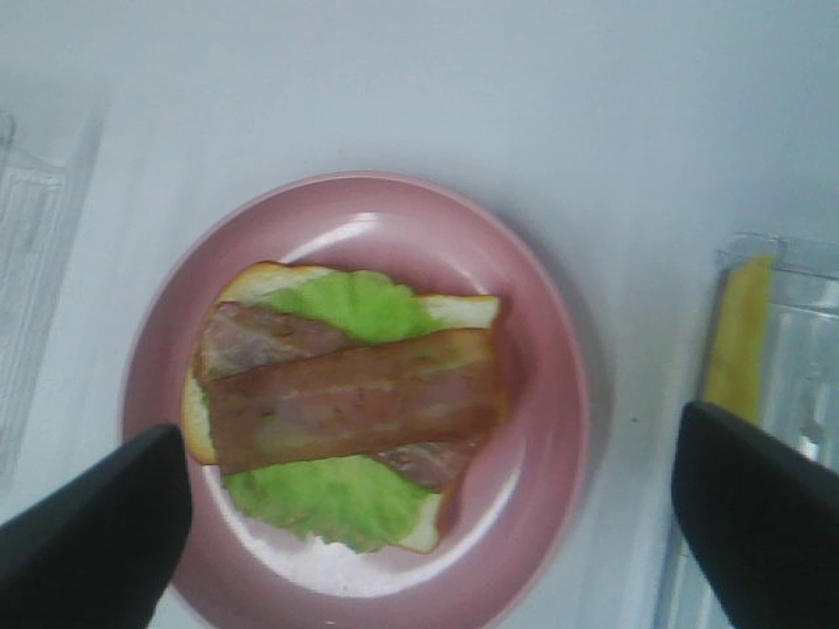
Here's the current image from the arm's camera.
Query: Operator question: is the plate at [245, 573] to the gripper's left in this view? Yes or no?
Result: Yes.
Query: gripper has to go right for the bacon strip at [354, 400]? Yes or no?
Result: No.
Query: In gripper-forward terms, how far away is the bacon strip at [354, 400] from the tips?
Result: 13.6 centimetres.
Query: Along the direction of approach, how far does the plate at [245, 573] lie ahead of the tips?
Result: 12.5 centimetres.
